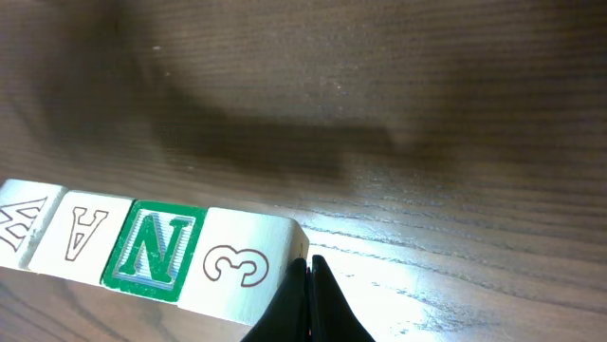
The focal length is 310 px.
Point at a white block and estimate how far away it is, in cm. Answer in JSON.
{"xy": [249, 246], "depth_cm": 8.9}
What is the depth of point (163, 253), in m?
0.093
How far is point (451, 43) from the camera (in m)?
0.131
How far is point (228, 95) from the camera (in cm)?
17.1
